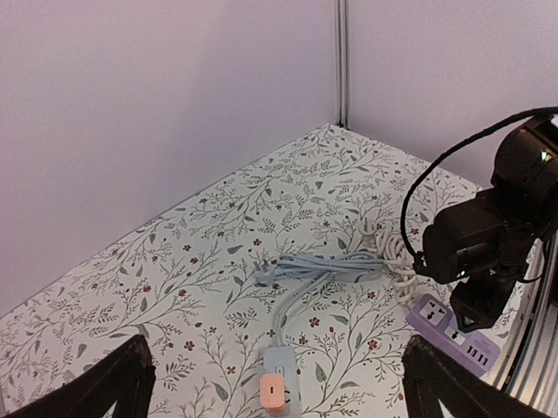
(1) hmm, the purple socket block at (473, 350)... left of my hand or right? Format: JSON
Solution: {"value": "right"}
(2) Given the wrist camera frame, should the end effector be moved up or down to point directly at the purple socket block? Format: JSON
Solution: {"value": "down"}
(3) how far is the purple socket block in front of gripper along the direction its pointing
Report lengths in cm. Format: JSON
Solution: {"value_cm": 14.5}
